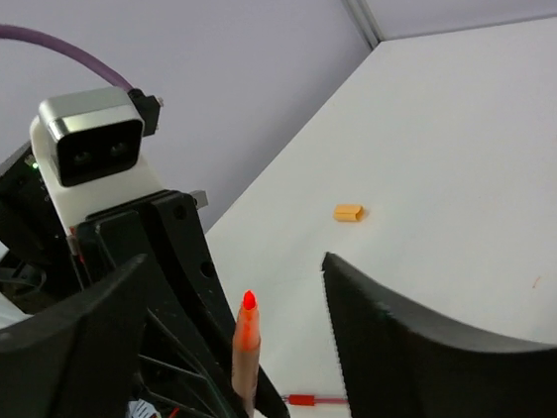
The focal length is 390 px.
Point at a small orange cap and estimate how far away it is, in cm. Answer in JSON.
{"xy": [349, 212], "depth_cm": 53.3}
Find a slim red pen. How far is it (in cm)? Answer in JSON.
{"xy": [317, 400], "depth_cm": 39.9}
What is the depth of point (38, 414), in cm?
6.8
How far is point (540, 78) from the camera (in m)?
0.49
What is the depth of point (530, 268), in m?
0.35
